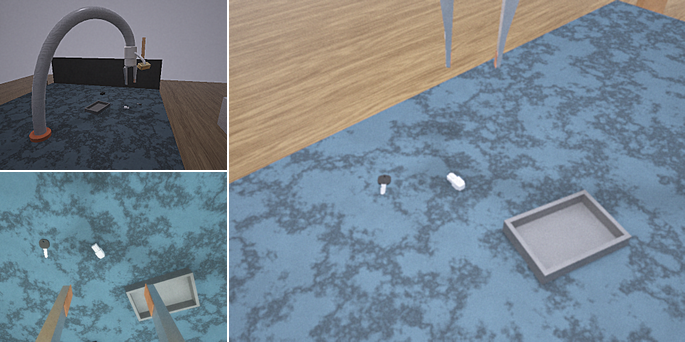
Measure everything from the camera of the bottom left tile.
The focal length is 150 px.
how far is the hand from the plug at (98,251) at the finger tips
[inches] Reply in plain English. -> About 7.1 in straight-line.
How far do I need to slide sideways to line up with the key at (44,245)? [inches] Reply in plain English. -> 5.2 in to the left.
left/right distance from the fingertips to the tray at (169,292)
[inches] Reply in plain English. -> Approximately 6.0 in to the right.
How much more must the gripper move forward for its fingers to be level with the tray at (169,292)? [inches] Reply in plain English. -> Roughly 6.9 in ahead of the tips.
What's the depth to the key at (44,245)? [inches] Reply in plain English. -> Approximately 12.5 in.
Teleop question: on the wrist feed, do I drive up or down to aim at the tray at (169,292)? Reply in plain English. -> Shift down.
